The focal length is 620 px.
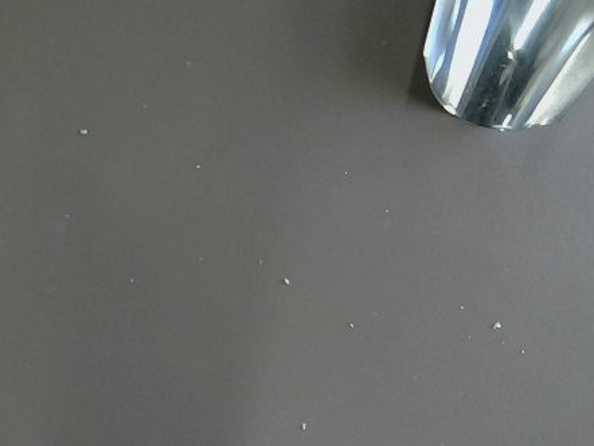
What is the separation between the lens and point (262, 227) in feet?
0.970

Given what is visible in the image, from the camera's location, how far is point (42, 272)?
0.977 ft

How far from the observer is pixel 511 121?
278 millimetres

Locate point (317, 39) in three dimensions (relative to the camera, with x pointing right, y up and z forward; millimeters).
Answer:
(10, 87, 293)

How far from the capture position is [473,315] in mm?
296

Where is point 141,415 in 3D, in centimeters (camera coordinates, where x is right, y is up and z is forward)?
(-7.3, -9.1, 29.9)

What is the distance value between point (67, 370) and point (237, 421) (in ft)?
0.273

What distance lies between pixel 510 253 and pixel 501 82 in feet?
0.265

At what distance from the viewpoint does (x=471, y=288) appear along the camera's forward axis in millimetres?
295

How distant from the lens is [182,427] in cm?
29.9

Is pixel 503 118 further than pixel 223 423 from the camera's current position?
No

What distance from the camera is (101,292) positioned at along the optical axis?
0.298 metres

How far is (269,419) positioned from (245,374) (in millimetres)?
25

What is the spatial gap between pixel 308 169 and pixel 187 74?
0.072 meters

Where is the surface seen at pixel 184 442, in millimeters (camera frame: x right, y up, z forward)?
(-53, -104, 299)

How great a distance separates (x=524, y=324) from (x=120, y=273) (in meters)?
0.194

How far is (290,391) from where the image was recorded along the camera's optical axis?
0.298m

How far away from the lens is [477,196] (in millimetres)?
294
